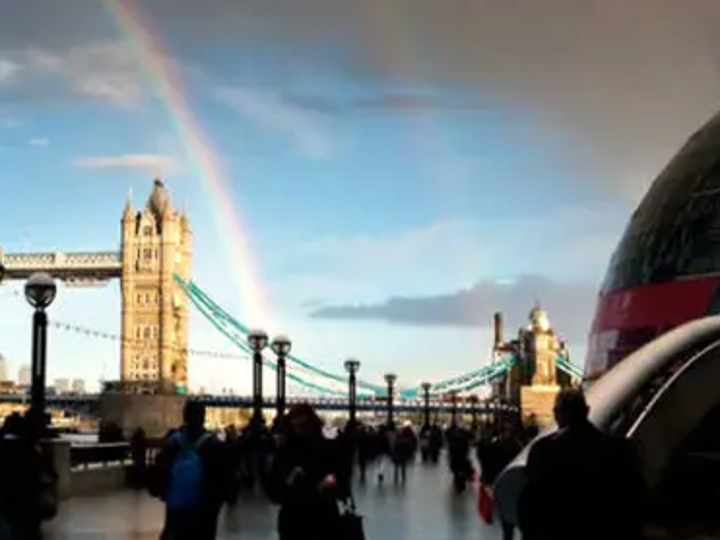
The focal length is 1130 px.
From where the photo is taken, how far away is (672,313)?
47.7 metres

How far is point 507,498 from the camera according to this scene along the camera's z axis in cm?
765

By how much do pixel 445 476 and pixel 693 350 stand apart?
80.9 feet

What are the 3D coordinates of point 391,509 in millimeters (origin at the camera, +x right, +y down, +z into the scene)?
(597, 4700, 22051)

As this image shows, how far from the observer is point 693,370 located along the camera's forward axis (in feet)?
38.9

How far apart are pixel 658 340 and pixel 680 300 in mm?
36264

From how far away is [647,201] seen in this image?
55354 millimetres

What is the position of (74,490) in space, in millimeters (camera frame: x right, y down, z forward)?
(-6483, 5009, 25102)

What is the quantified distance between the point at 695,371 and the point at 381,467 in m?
33.0

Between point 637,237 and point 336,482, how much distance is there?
4749cm

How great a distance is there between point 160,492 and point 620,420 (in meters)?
4.26

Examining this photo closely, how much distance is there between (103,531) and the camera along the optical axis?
17.0m

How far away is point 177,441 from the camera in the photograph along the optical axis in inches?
357

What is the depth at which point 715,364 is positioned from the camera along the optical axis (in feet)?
41.6

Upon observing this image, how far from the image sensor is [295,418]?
23.9ft

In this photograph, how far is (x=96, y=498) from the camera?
80.9 feet

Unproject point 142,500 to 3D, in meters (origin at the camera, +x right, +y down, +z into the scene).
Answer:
(-4.70, 4.98, 23.97)

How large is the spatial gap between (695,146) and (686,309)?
10.3 m
